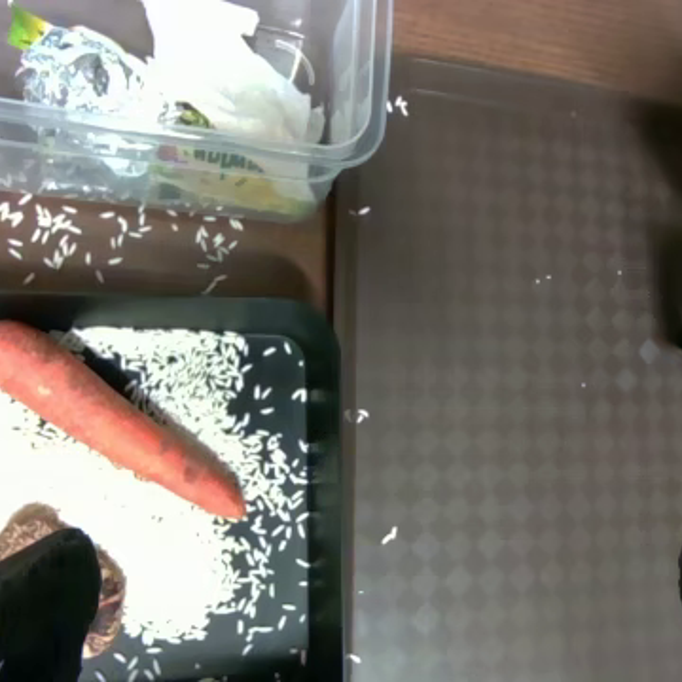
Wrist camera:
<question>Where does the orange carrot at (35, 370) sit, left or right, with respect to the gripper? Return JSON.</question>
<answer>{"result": "left"}</answer>
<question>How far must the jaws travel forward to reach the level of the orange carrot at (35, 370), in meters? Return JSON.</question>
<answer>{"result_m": 0.150}</answer>
